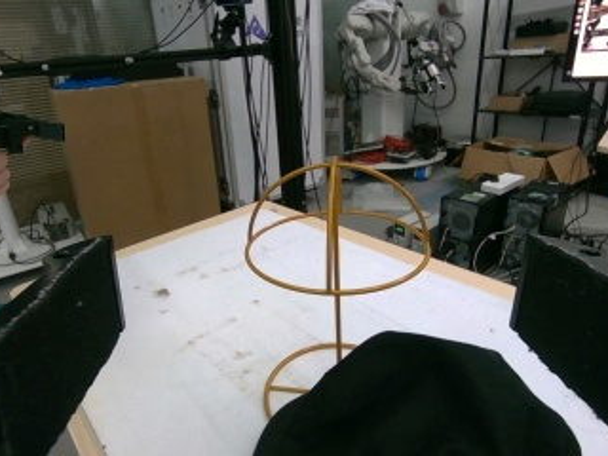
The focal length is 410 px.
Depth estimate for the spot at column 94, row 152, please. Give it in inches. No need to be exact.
76 in
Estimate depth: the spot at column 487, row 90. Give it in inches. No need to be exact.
129 in
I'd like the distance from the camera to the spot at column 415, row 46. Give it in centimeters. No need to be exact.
308 cm
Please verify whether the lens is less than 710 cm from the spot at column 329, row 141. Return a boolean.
true
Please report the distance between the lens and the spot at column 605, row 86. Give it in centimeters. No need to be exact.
255 cm
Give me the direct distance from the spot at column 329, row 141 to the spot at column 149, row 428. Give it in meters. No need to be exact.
3.09 m
